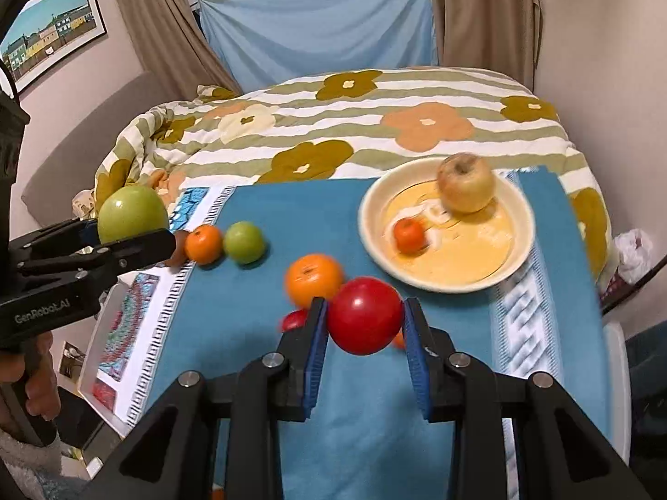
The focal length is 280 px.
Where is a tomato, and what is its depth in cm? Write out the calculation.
Location: (366, 312)
Edges: (336, 294), (393, 338)
Size in the image = √((393 - 336)² + (338 - 294)²) = 72 px
True size ≈ 2.7 cm
Distance from the camera = focal length × true size / size in the image = 280 × 2.7 / 72 = 10.5 cm
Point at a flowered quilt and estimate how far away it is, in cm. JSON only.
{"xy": [356, 124], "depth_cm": 85.3}
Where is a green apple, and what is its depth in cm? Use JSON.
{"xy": [243, 241], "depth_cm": 31.4}
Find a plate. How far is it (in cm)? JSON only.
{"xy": [417, 171], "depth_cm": 36.7}
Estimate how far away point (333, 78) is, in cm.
112.6
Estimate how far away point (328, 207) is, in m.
0.384
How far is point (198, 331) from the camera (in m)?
0.285
